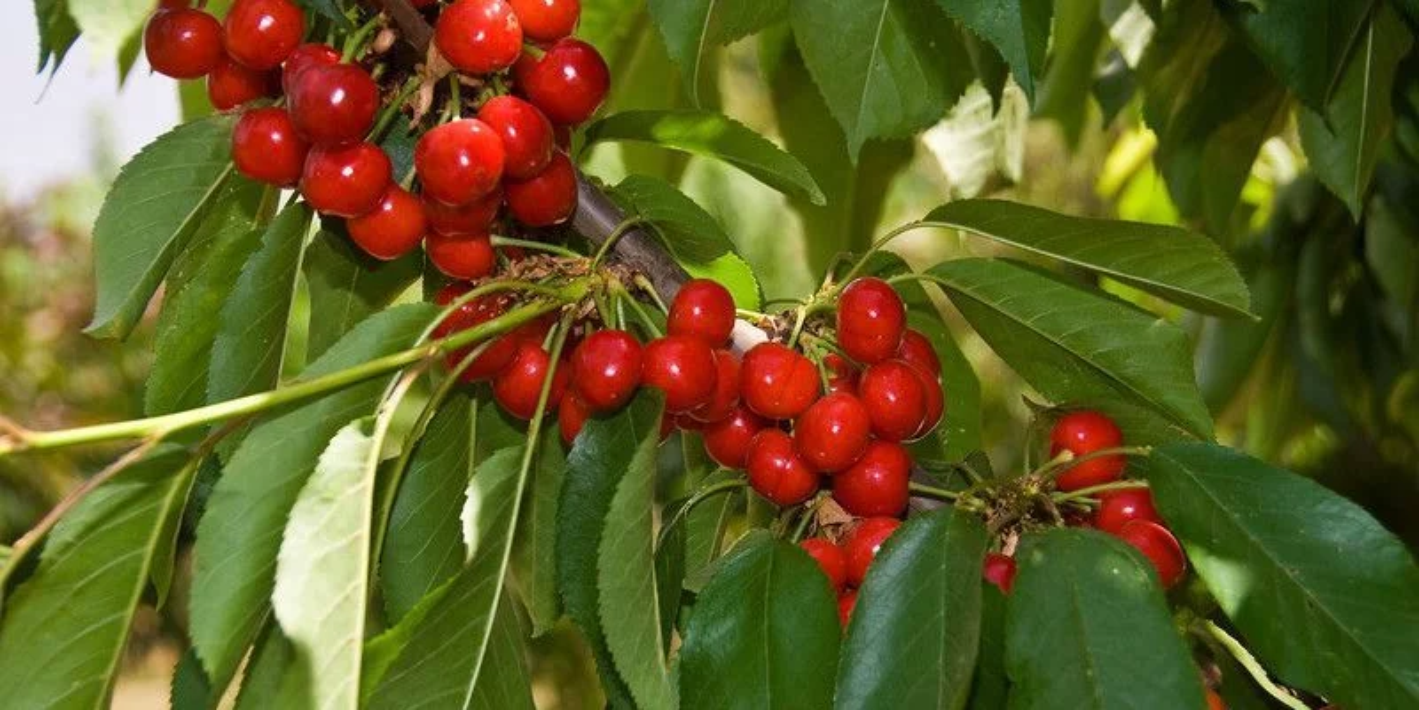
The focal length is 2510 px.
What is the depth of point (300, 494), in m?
0.54
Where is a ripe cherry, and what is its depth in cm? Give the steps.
Position in the image: (458, 160)
Edges: (419, 178), (501, 142)
Size in the image = √((501 - 419)² + (178 - 142)²) = 90 px
Real size ≈ 2.0 cm
Distance from the camera = focal length · real size / size in the image = 2510 · 2.0 / 90 = 55.8 cm
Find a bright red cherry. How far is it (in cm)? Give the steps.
Position in the image: (344, 180)
Edges: (300, 187), (391, 169)
Size in the image = √((391 - 300)² + (187 - 169)²) = 93 px
Real size ≈ 2.2 cm
Distance from the camera = focal length · real size / size in the image = 2510 · 2.2 / 93 = 59.4 cm
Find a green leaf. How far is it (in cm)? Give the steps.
Position in the image: (274, 492)
Edges: (195, 645), (384, 311)
Size in the image = √((384 - 195)² + (645 - 311)²) = 384 px
Real size ≈ 8.2 cm
Distance from the camera = focal length · real size / size in the image = 2510 · 8.2 / 384 = 53.6 cm
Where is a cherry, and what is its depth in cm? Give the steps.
Position in the image: (564, 80)
Edges: (513, 77), (609, 84)
Size in the image = √((609 - 513)² + (84 - 77)²) = 96 px
Real size ≈ 2.3 cm
Distance from the camera = focal length · real size / size in the image = 2510 · 2.3 / 96 = 60.1 cm
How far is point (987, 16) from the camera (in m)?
0.58
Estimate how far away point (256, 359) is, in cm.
60.7
